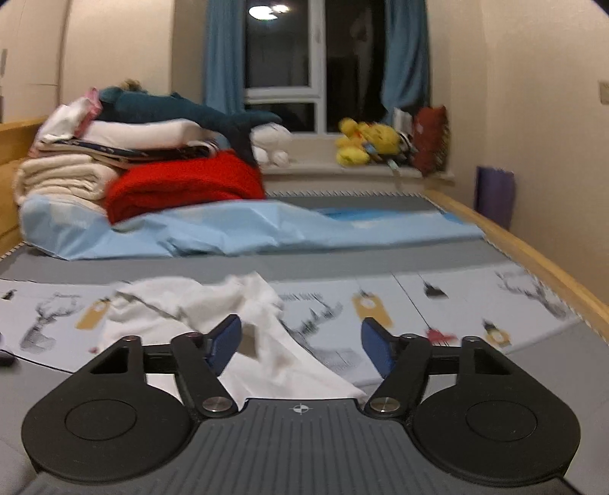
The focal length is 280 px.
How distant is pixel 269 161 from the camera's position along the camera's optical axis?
1405 mm

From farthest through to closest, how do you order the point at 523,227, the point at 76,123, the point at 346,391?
the point at 523,227 → the point at 76,123 → the point at 346,391

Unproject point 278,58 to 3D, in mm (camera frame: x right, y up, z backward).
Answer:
(-182, 1532, -1847)

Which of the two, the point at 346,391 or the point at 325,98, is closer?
the point at 346,391

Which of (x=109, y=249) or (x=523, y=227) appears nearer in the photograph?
(x=109, y=249)

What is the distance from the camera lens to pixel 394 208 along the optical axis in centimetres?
118.7

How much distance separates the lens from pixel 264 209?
83.2 cm

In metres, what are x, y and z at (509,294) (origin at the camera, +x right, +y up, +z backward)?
(0.511, -0.099, -0.566)

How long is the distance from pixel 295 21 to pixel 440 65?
48.79 inches

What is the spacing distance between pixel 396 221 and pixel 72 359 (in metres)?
1.046

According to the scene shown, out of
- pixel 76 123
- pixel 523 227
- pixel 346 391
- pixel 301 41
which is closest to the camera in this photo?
pixel 346 391

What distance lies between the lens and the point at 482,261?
73.3 centimetres

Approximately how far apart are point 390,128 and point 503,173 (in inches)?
25.32

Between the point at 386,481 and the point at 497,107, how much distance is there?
66.98 inches

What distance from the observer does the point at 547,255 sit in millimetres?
927

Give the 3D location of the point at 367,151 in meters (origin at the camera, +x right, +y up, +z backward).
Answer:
(0.345, 0.545, -1.414)

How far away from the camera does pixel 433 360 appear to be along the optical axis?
0.077 metres

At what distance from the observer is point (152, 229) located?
84.6 centimetres

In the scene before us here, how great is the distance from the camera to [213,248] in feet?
2.655

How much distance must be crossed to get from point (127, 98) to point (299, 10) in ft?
5.432

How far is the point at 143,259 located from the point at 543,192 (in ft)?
5.262

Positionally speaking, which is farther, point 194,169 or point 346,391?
point 194,169

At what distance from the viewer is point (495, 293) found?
1.912 ft
